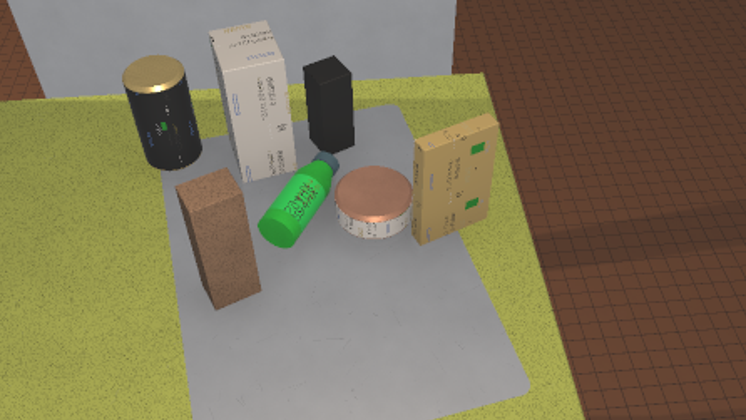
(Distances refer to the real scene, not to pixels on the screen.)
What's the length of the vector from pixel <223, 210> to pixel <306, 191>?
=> 15 centimeters.
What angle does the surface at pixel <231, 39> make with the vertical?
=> 90 deg.
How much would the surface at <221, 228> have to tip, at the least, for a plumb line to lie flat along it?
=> 0 deg.
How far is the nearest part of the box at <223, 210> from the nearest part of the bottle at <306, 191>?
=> 4 centimeters.
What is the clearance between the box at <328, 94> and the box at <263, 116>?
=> 3 centimeters.
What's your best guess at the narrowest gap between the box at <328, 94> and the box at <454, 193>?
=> 16 centimeters.
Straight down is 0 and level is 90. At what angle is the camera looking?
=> 43 deg.
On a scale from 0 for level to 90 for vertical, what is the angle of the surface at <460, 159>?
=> 90 deg.
